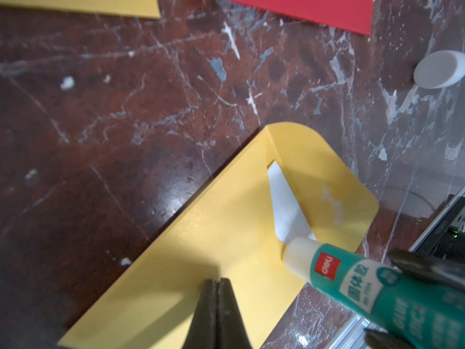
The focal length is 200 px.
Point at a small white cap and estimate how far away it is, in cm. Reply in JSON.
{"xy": [443, 67], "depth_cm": 14.1}
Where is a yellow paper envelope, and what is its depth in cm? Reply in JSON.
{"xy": [219, 240], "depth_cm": 9.2}
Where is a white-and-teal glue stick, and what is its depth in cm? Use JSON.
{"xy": [445, 321], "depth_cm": 6.1}
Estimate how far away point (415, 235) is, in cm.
25.0
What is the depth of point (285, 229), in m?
0.113
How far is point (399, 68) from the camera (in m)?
0.144
